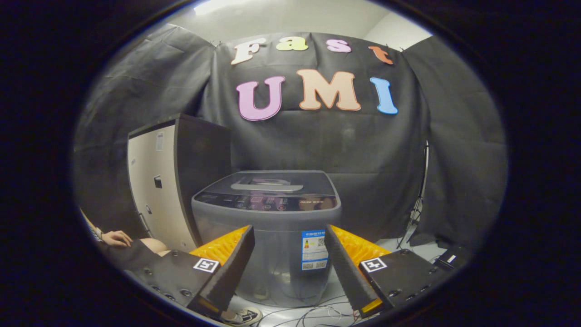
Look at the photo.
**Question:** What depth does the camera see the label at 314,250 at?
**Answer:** 25.4 centimetres

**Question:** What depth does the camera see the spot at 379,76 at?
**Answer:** 63.8 centimetres

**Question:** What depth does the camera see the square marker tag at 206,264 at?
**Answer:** 5.9 centimetres

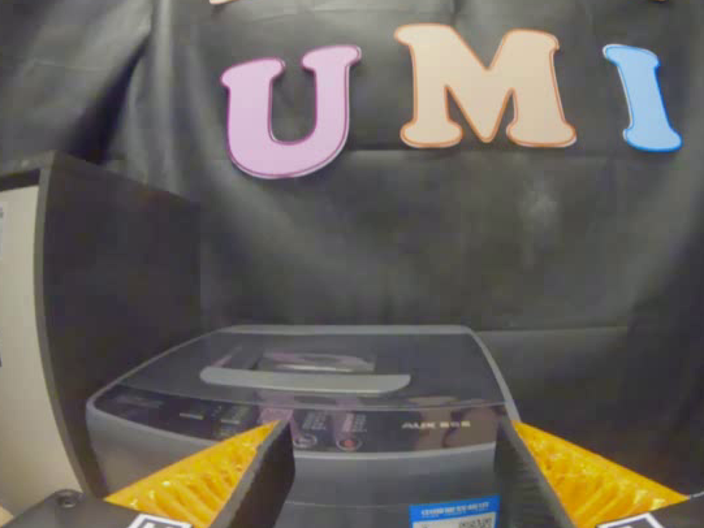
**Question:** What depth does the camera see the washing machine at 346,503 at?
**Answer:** 22.1 centimetres

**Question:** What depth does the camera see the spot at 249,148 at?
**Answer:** 79.9 centimetres

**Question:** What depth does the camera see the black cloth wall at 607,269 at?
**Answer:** 67.8 centimetres

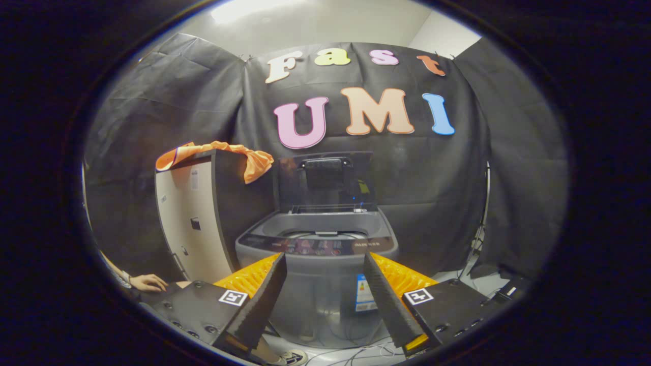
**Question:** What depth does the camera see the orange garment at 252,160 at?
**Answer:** 42.9 centimetres

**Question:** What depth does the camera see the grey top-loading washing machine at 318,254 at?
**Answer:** 27.7 centimetres

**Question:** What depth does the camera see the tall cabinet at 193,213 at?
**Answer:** 31.6 centimetres

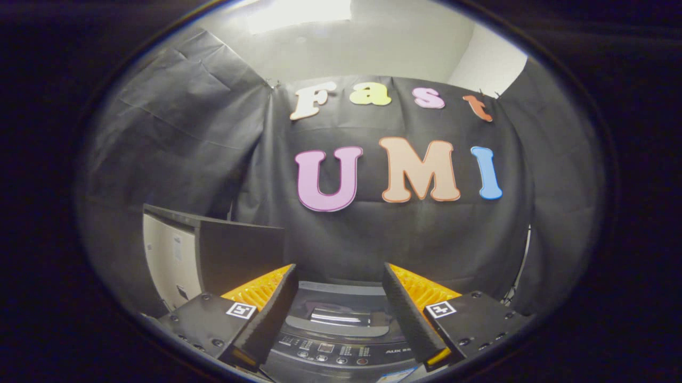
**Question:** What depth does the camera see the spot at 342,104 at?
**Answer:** 79.4 centimetres

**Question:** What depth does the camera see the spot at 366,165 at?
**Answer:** 67.6 centimetres

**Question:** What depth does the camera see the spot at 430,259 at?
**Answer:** 56.1 centimetres

